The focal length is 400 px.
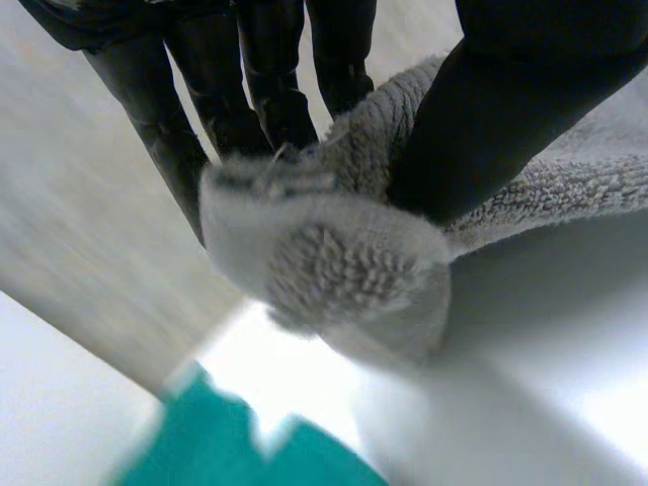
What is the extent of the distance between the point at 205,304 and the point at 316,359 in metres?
0.316

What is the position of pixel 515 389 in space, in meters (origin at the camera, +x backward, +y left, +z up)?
(-0.213, -0.103, -0.077)

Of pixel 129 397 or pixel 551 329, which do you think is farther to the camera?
pixel 129 397

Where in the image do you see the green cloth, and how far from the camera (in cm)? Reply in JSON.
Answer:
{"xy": [243, 456], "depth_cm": 32.5}

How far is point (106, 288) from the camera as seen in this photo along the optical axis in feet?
1.921

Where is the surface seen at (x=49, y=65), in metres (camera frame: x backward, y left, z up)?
(-0.510, 0.357, 0.235)

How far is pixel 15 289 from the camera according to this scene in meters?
0.552

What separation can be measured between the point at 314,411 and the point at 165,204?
1.311 feet

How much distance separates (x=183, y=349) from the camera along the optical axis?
2.087 feet

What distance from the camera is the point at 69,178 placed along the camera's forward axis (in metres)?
0.543

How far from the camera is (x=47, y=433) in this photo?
422 millimetres

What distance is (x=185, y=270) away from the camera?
61.2cm

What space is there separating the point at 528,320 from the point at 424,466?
0.105 meters

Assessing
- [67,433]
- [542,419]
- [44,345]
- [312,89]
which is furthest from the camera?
[312,89]

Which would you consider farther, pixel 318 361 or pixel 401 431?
pixel 318 361

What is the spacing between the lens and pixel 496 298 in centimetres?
26.9

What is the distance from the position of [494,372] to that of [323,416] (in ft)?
0.455

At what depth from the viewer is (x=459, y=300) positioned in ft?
0.962
